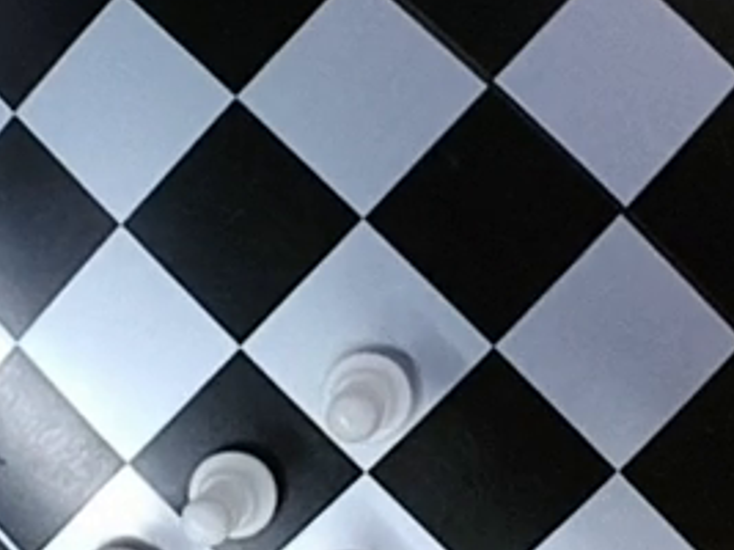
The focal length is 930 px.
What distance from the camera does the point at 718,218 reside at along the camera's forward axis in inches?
6.09

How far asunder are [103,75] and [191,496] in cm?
7.9

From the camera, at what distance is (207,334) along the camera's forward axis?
16.5 centimetres

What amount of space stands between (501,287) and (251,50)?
2.39 inches

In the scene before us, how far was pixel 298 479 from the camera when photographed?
16.4 cm

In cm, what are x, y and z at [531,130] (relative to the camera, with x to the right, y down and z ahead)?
(2.9, -2.5, 15.8)

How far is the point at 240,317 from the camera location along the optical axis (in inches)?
6.48

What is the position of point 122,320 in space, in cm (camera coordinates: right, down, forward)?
(-4.5, 0.8, 16.7)

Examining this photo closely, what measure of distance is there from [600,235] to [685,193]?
17 millimetres

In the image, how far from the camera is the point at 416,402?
0.530 ft

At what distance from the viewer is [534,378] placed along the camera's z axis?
0.16 meters

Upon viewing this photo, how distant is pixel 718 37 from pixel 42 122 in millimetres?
125

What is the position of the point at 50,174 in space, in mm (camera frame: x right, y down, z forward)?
(-59, -19, 168)

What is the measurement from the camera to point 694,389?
6.15 inches

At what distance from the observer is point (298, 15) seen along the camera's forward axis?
162mm

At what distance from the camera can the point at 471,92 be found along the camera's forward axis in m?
0.16

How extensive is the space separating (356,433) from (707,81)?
3.43 inches
